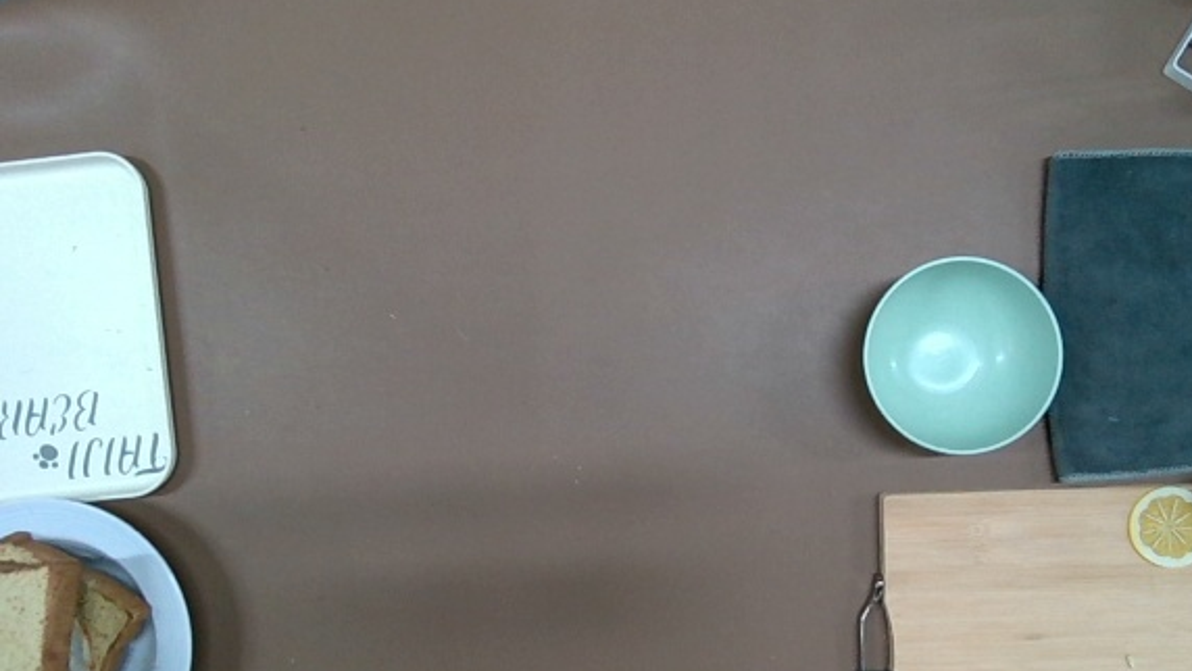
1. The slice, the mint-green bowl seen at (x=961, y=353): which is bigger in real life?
the mint-green bowl
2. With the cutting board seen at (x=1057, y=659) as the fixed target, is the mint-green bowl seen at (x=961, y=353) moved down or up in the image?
down
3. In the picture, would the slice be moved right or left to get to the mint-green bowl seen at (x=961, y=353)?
left
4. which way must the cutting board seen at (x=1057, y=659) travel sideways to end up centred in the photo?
left
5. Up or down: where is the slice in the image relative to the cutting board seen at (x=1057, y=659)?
up
